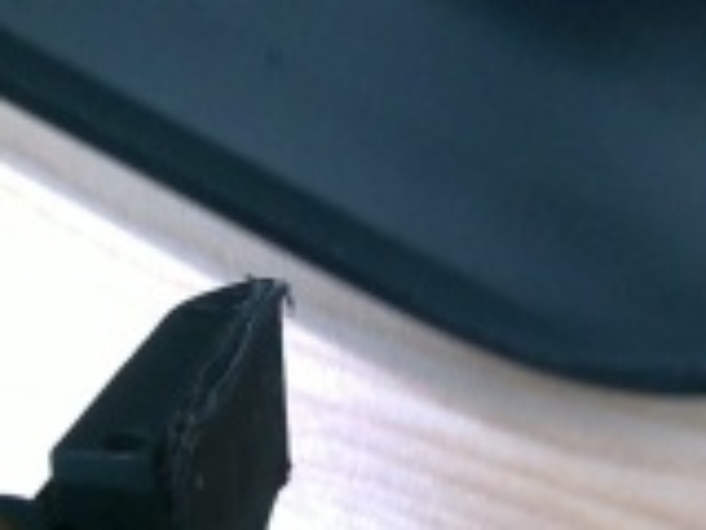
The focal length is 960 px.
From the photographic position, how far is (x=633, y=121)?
178mm

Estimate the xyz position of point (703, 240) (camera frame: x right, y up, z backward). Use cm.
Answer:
(6.6, 0.5, -17.5)

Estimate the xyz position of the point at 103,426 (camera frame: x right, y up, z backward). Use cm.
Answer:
(-1.9, -1.3, -7.7)

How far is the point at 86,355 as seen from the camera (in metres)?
0.20

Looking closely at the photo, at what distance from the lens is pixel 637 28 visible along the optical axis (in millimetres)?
179

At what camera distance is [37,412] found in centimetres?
19.9

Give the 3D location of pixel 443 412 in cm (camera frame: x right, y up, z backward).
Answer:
(1.8, -2.9, -18.4)

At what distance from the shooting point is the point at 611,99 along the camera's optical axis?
0.18m

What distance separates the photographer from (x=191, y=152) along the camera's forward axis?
0.19m

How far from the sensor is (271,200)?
191mm

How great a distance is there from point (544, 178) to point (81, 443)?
0.12 m

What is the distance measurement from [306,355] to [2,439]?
0.06 meters

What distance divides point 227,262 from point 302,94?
3.6cm

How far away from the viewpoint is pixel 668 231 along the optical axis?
0.579 ft

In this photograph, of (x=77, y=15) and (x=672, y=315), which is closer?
(x=672, y=315)

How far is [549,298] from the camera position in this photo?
180 millimetres

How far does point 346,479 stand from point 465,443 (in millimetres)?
24

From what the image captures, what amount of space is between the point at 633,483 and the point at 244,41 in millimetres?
114

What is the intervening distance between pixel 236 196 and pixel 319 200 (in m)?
0.02
